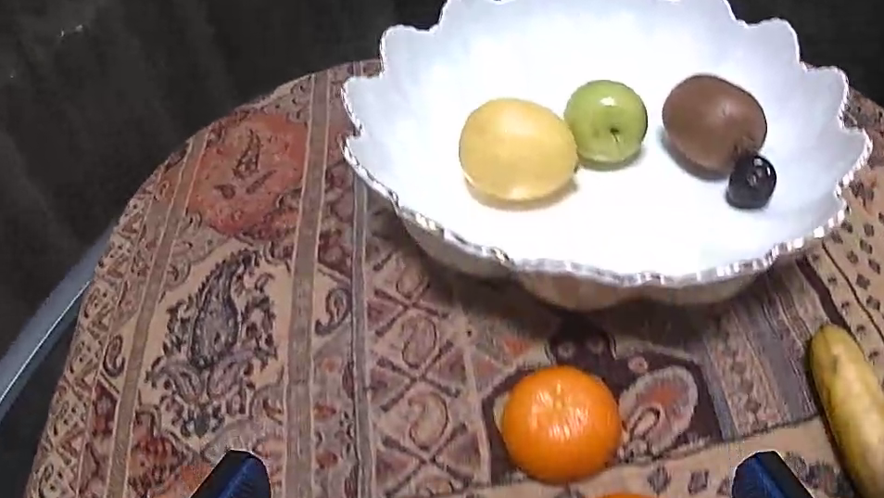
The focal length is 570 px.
Q: After rotating this photo by 360 degrees, is the brown kiwi to the right or left of the lemon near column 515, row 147?
A: Right
Q: Dragging a cursor across the photo from the left edge to the right edge, which would it pass first, the lemon or the brown kiwi?
A: The lemon
Q: To find the apple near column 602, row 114 in a copy of this photo rotated 180 degrees, should you look on the right or left?
A: Left
Q: Would a gripper starting at the right edge of the image have more or less risk of hitting the apple than one at the left edge?
A: More
